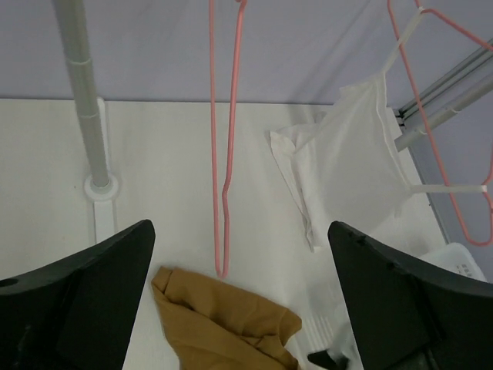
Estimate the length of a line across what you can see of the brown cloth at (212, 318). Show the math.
Real size ≈ 25.1 cm
Endpoints: (161, 318), (300, 318)
Size in the image = 300 − 161 = 139 px
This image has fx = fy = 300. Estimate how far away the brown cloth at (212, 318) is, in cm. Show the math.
Distance from the camera = focal length × real size ÷ size in the image = 300 × 25.1 ÷ 139 = 54.2 cm
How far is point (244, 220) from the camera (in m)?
0.61
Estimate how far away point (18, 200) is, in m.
0.50
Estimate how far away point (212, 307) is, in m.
0.51
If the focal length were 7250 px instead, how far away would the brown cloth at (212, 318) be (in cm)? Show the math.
Distance from the camera = focal length × real size ÷ size in the image = 7250 × 25.1 ÷ 139 = 1309.2 cm
